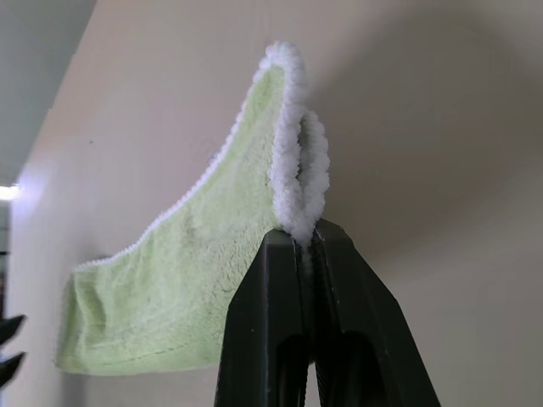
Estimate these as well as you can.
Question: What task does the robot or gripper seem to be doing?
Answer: Folding or lifting a cloth

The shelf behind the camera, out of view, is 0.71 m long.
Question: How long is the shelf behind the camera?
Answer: 0.71 m

Question: Taking depth into account, what's the distance between the spot at x=297, y=162 and the spot at x=282, y=279?
Answer: Around 3.6 cm.

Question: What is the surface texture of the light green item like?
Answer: It looks soft and fuzzy, like terry cloth.

Question: What depth does the camera see the spot at x=297, y=162 at?
Answer: Around 9.1 cm.

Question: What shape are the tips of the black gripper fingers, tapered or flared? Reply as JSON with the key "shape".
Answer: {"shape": "tapered"}

